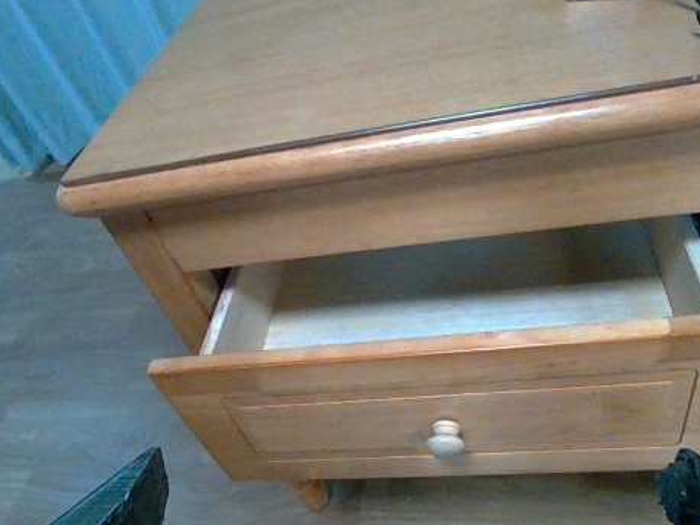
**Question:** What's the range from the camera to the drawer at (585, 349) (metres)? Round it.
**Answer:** 0.32

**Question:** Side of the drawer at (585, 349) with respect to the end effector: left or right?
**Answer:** right

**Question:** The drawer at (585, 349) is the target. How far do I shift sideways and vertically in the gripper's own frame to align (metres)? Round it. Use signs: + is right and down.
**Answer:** 0.11, 0.10

